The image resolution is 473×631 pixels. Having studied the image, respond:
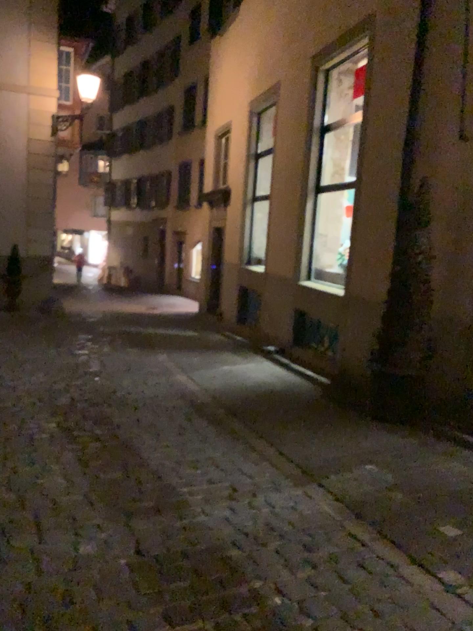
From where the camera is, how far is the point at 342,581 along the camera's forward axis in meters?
2.38

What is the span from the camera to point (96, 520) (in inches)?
107

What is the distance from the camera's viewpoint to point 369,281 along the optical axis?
4992 millimetres

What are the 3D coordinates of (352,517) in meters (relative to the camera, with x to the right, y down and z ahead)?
(0.66, 1.18, 2.99)

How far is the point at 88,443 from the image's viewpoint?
377 centimetres

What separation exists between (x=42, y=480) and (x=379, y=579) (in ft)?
6.33

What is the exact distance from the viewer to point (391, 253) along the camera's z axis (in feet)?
15.7

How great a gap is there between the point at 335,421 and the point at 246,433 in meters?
0.88

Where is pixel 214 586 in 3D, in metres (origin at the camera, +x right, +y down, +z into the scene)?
(-0.09, 1.18, 2.25)

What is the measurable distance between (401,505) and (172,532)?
1.40m

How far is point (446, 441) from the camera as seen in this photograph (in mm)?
4238

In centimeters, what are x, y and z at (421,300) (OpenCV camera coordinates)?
(166, -7, 473)

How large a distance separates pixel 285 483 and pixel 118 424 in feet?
5.11

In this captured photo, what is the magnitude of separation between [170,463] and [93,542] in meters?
1.10

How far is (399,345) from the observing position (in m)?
4.75

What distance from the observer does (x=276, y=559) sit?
2.51 meters

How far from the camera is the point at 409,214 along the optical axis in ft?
15.3
